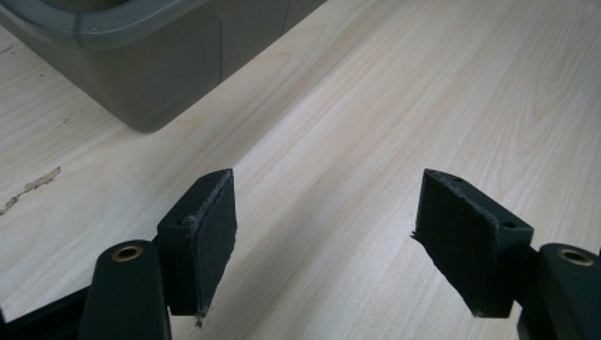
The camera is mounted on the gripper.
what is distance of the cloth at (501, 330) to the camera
not in the image
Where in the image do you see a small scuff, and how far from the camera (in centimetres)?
(33, 187), 14.6 centimeters
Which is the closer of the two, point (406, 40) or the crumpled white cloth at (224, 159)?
not found
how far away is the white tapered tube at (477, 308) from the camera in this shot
no white tapered tube in view
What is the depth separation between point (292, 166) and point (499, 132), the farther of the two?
4.2 centimeters
